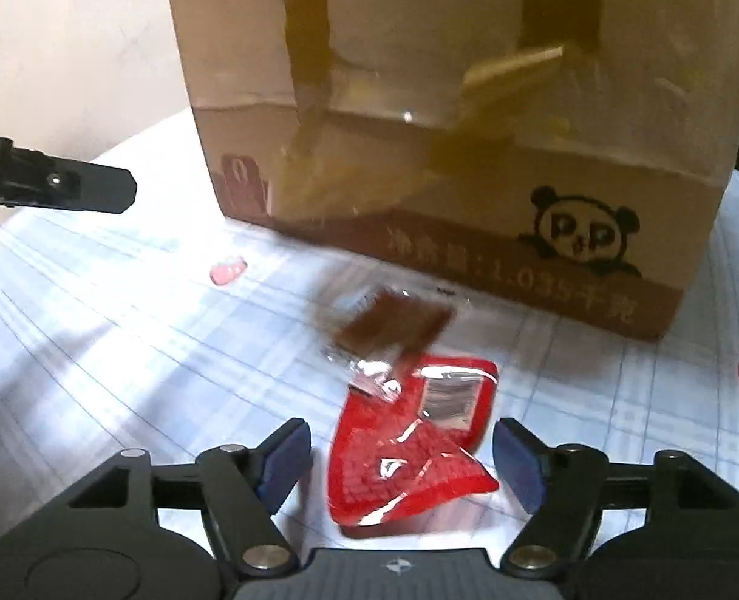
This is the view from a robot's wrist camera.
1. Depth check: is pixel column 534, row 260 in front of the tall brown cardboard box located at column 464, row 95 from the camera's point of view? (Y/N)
N
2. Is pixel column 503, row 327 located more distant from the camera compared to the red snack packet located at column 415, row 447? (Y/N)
Y
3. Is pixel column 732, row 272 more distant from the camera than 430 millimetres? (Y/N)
N
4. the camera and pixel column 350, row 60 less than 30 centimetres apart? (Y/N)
Y
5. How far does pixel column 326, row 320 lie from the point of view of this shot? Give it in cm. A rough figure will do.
roughly 22 centimetres
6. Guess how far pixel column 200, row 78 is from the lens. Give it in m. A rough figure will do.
roughly 0.23 metres
